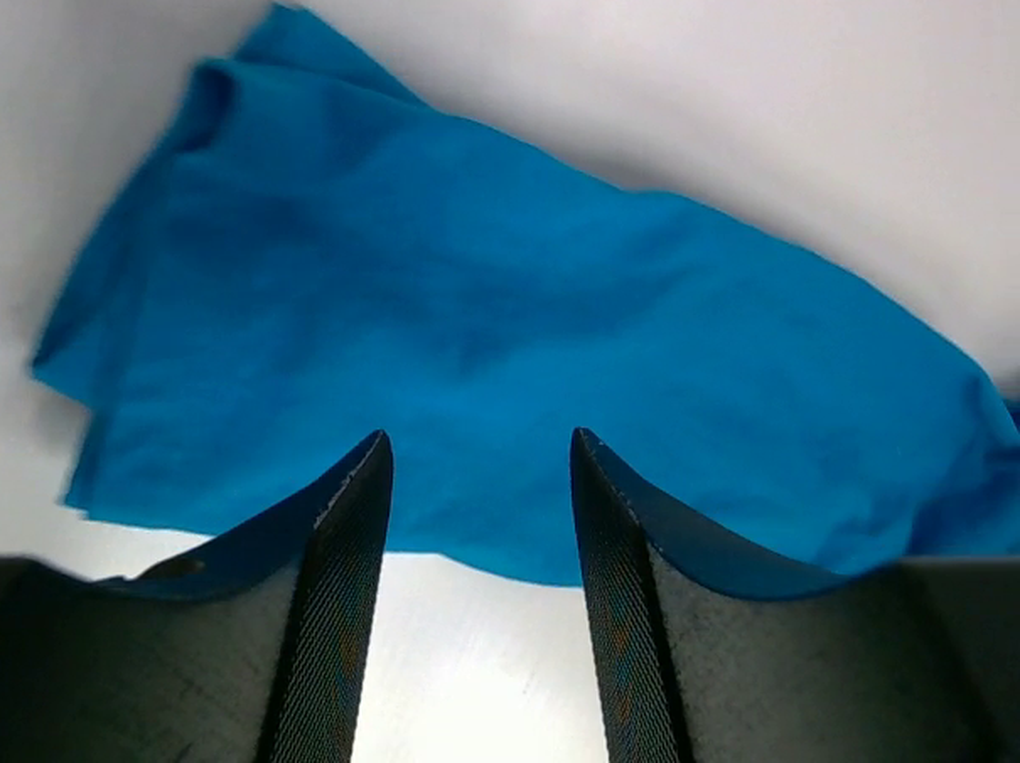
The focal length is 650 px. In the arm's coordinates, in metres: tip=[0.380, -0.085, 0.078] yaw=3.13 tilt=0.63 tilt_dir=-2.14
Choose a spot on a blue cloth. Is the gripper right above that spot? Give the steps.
Blue cloth: at (332, 261)
Going straight down, the gripper lands at: (408, 371)
Error right in the picture ≈ -0.017 m
Error up in the picture ≈ 0.033 m
Picture right, in the arm's axes = (cos(yaw), sin(yaw)) = (cos(3.13), sin(3.13)) = (-1.000, 0.012)
Picture up, in the arm's axes = (-sin(yaw), cos(yaw)) = (-0.012, -1.000)
Move = error right * picture right + error up * picture up = -0.017 * (-1.000, 0.012) + 0.033 * (-0.012, -1.000) = (0.017, -0.033) m
Goal = tip + move = (0.380, -0.085) + (0.017, -0.033) = (0.397, -0.118) m
Length of the move = sqrt(0.017^2 + (-0.033)^2) = 0.037 m
Lined up (within 0.02 m)? 0.037 >= 0.02, so no
